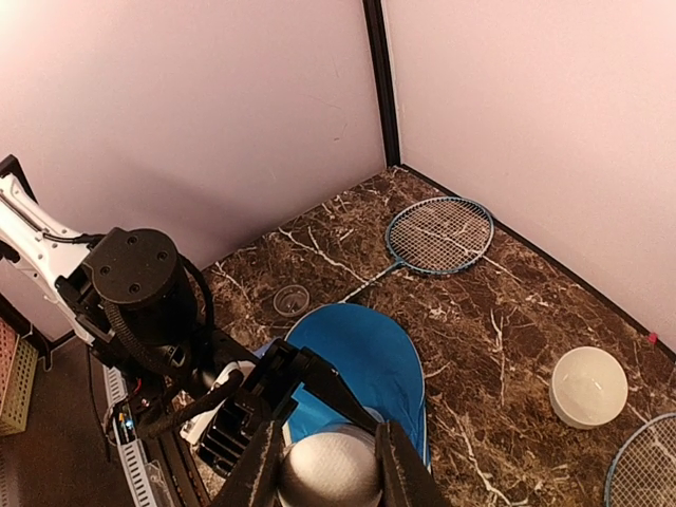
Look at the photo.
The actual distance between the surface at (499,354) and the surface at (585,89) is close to 0.428 m.
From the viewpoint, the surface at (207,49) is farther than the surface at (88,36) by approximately 0.133 m.
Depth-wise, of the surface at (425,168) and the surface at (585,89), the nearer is the surface at (585,89).
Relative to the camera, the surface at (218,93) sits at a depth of 0.632 m.
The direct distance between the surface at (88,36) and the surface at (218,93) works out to 0.277 m.
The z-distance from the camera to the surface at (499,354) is 0.504 m.
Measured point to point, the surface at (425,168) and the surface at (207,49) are 0.579 m apart.
